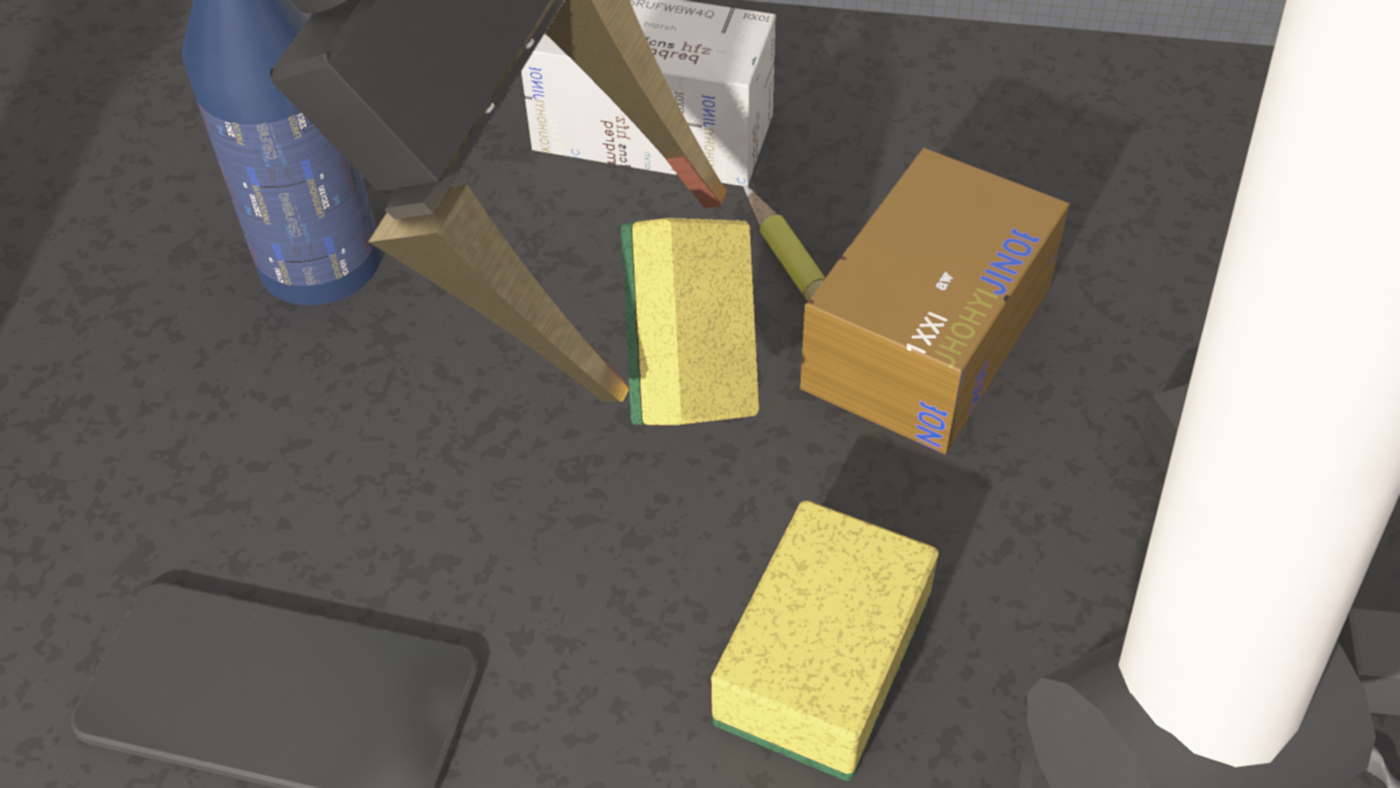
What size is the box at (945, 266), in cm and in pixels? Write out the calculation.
Actual size: about 13.7 cm
Edges: (855, 412), (1001, 178)
Apparent size = sqrt((1001 - 855)^2 + (412 - 178)^2) = 276 px
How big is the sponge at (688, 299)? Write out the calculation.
Actual size: about 8.5 cm
Edges: (684, 219), (695, 422)
Apparent size = sqrt((695 - 684)^2 + (422 - 219)^2) = 203 px
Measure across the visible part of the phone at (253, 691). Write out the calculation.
Actual size: about 16.0 cm
Edges: (101, 659), (456, 734)
Apparent size = sqrt((456 - 101)^2 + (734 - 659)^2) = 363 px
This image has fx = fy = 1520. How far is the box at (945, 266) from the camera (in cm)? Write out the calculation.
Distance from the camera = focal length * actual size / apparent size = 1520 * 13.7 / 276 = 75.4 cm
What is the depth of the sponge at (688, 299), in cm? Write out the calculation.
Distance from the camera = focal length * actual size / apparent size = 1520 * 8.5 / 203 = 63.6 cm
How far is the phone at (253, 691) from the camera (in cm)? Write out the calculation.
Distance from the camera = focal length * actual size / apparent size = 1520 * 16.0 / 363 = 67.0 cm
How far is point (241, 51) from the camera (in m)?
0.671
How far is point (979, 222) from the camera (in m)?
0.733
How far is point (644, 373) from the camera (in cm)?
64.5
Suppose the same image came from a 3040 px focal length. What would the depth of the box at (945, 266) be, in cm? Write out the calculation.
Distance from the camera = focal length * actual size / apparent size = 3040 * 13.7 / 276 = 150.9 cm
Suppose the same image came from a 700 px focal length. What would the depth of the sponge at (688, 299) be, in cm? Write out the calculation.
Distance from the camera = focal length * actual size / apparent size = 700 * 8.5 / 203 = 29.3 cm
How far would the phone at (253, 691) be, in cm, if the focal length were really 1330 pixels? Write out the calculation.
Distance from the camera = focal length * actual size / apparent size = 1330 * 16.0 / 363 = 58.6 cm
